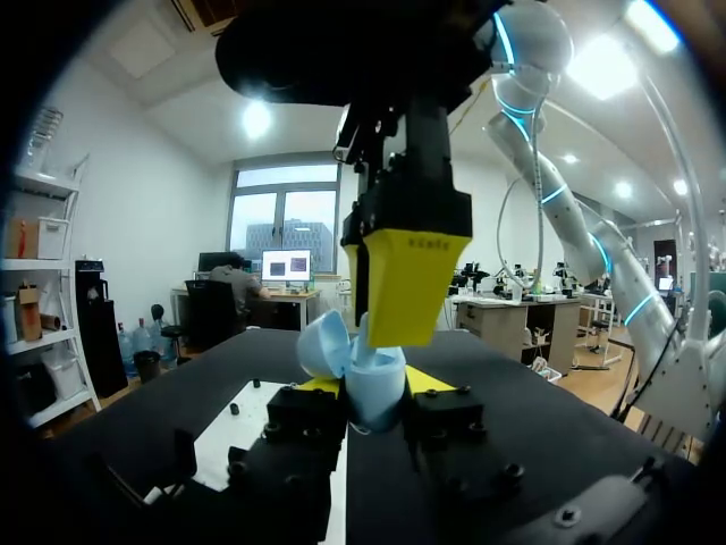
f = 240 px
What depth would a depth sensor at the camera report for the surface at (489, 257) (cm)? No need to be exact. Write numbers in words.
two hundred sixty-seven centimetres
Please tell me the depth of the surface at (328, 177) as seen from the camera. Report lengths in cm. No need to be exact. Write numbers in words.
two hundred eighty-five centimetres
What's nearer the camera in this picture, the surface at (331, 178) or the surface at (410, 312)?
the surface at (410, 312)
Tell me the distance from the viewpoint to the surface at (216, 396). Report lengths in cm. No need to be exact. Write numbers in words.
twenty-five centimetres
Could you check which is nearer to the camera, the surface at (229, 271) or the surface at (218, 251)?
the surface at (229, 271)
